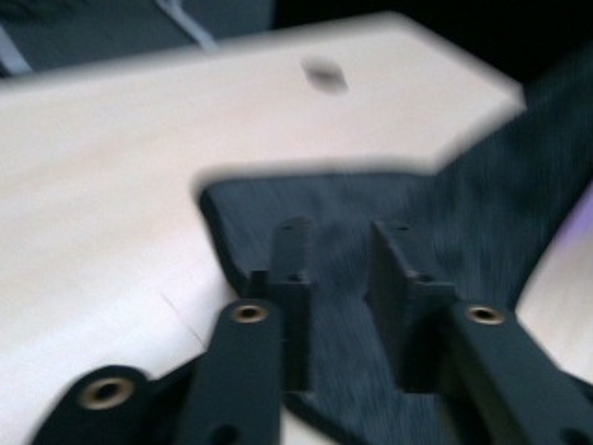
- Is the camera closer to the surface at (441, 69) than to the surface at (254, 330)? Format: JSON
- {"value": false}
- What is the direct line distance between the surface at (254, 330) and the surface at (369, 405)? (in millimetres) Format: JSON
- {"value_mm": 180}
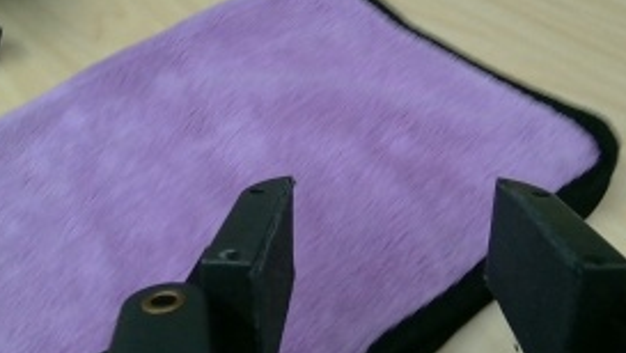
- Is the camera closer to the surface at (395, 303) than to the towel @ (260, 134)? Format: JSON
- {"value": true}
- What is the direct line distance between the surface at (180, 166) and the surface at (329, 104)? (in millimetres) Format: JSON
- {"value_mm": 68}
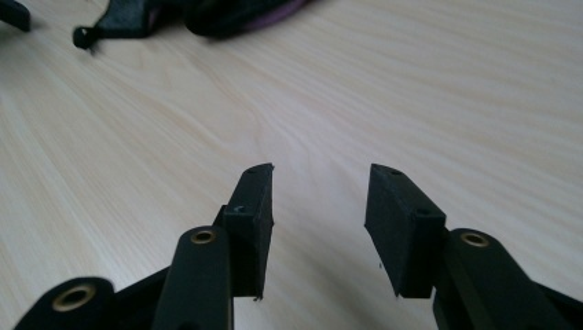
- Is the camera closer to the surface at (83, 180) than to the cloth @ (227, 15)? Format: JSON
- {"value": true}
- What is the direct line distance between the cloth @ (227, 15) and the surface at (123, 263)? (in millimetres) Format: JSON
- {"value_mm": 190}
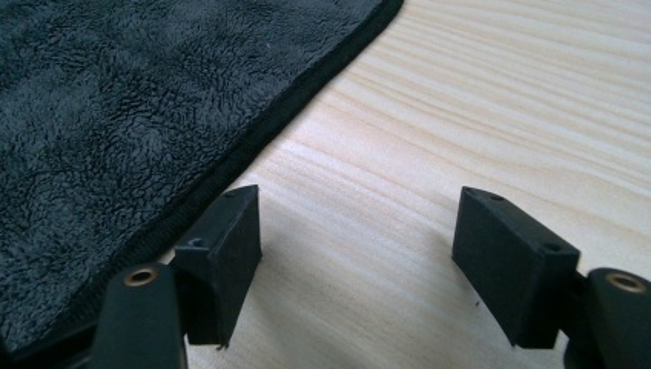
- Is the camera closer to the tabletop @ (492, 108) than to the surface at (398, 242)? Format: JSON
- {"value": false}
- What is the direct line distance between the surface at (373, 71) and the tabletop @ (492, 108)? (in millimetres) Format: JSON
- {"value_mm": 53}
